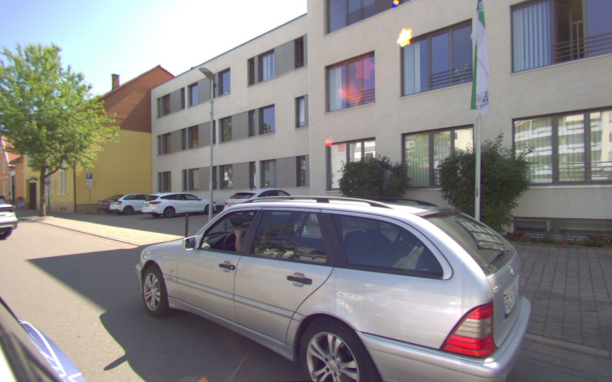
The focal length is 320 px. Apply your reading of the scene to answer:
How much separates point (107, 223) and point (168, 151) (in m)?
15.1

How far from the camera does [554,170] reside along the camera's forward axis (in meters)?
8.84

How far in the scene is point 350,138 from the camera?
12717 millimetres

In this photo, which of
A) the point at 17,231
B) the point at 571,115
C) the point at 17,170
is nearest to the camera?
the point at 571,115

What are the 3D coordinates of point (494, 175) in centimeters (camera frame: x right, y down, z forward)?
(486, -36, 799)

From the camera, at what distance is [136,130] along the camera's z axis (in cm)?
2852

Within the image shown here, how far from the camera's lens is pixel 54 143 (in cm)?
2384

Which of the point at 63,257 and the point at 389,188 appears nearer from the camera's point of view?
the point at 63,257

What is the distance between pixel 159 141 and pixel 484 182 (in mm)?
27611

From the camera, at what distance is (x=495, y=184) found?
812 cm

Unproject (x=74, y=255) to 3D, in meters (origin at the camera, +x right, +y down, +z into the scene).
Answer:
(-5.65, 1.58, 7.90)

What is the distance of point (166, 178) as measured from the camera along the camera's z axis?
2849cm

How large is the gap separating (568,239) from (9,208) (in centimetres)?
1698

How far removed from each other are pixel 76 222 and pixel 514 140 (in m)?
21.2

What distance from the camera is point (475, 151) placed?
8.45 m

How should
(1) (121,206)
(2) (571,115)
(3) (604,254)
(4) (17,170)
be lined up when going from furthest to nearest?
(4) (17,170) → (1) (121,206) → (2) (571,115) → (3) (604,254)

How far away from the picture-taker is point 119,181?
89.8 ft

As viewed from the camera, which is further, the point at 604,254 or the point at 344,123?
the point at 344,123

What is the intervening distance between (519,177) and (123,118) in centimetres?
2941

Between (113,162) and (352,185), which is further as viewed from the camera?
(113,162)

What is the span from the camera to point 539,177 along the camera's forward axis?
9125 mm

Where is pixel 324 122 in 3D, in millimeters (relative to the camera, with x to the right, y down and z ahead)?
(991, -2814, 13558)

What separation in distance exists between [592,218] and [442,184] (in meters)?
3.70
